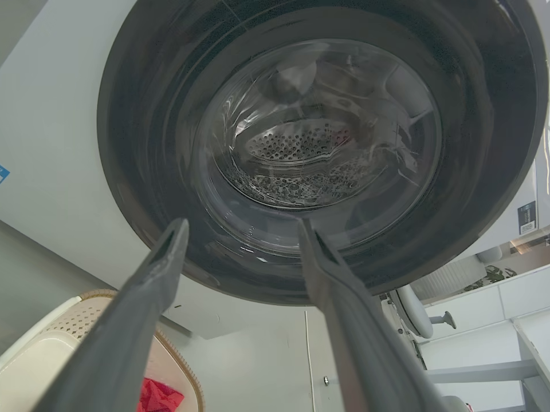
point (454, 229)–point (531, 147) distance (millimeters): 129
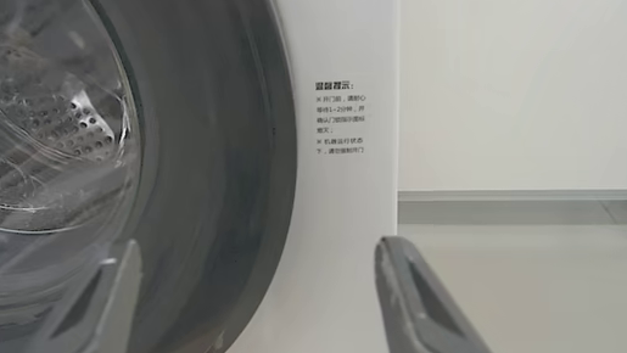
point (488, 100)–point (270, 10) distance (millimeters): 796
